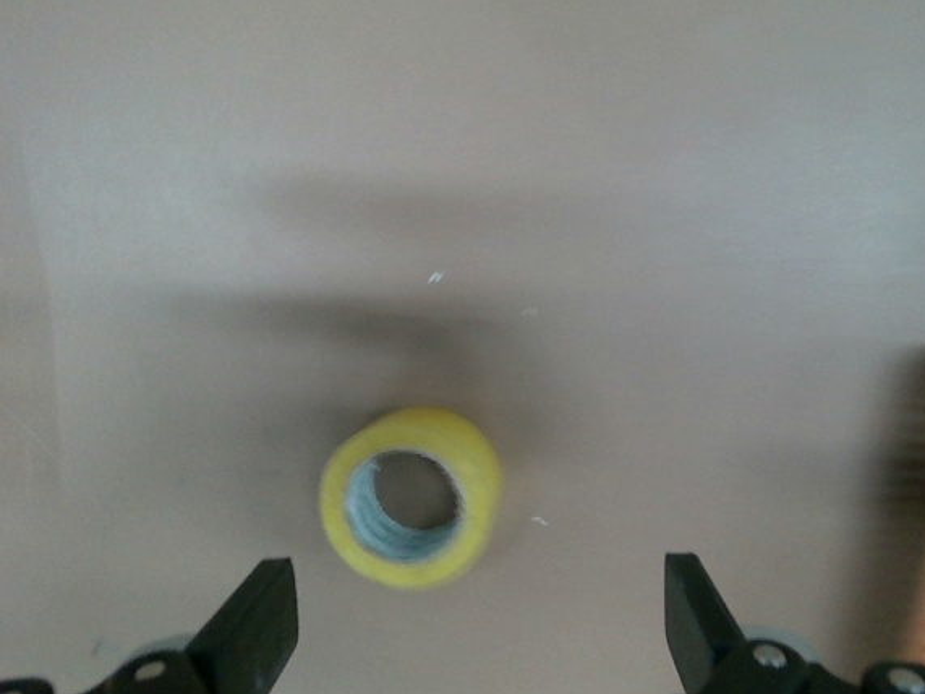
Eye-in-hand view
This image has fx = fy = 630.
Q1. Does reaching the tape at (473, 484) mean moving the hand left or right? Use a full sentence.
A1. The side of the gripper that the tape at (473, 484) is on is the left.

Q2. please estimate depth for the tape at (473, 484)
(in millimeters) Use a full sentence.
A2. The tape at (473, 484) sits 379 mm from the camera.

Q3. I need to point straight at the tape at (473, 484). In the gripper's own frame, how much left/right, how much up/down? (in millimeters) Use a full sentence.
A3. To line the gripper up with the tape at (473, 484) in its own frame, it should move 17 mm left and 53 mm down.

